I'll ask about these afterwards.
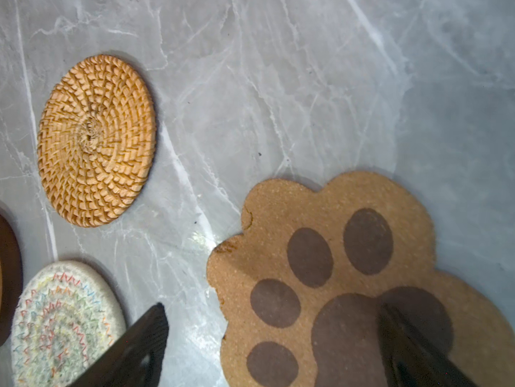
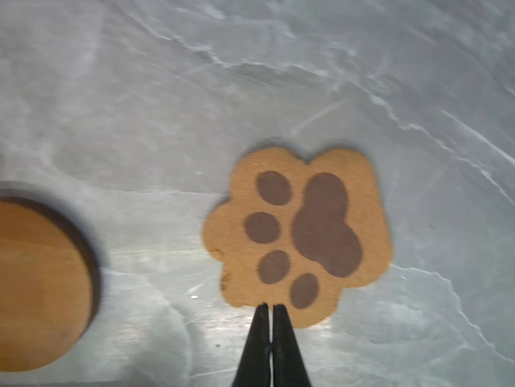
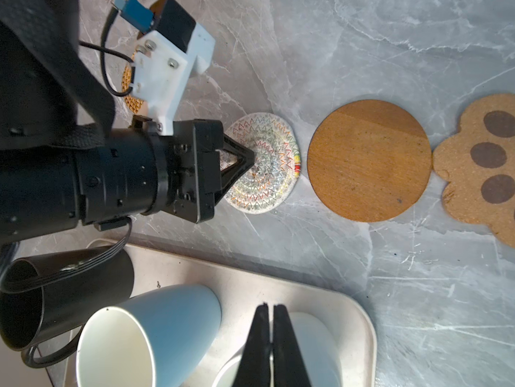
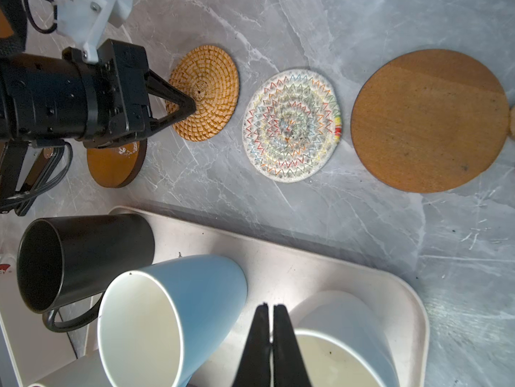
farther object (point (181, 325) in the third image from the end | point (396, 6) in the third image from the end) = point (181, 325) in the third image from the end
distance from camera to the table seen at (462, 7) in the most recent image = 179 mm
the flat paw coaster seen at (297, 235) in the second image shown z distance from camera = 161 mm
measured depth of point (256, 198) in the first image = 125 mm
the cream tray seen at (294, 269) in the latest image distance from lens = 235 mm
